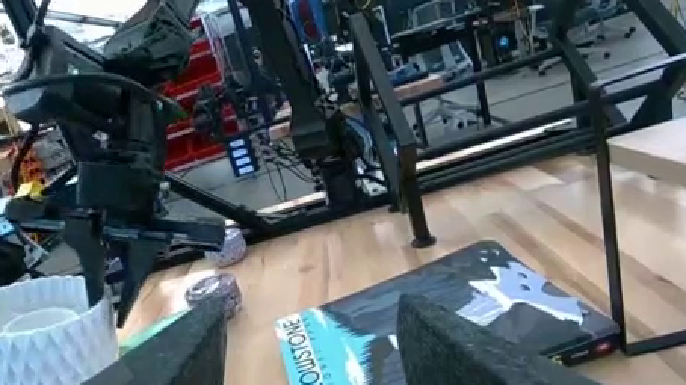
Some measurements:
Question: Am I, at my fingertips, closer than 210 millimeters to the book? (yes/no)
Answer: no

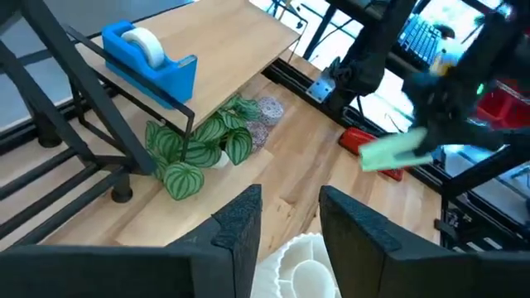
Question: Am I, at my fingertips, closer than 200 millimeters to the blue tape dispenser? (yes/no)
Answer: no

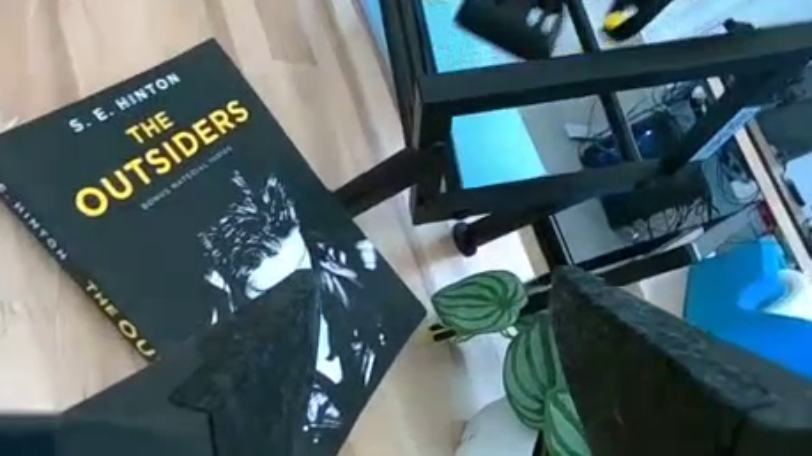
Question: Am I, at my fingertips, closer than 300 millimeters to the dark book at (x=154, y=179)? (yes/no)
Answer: yes

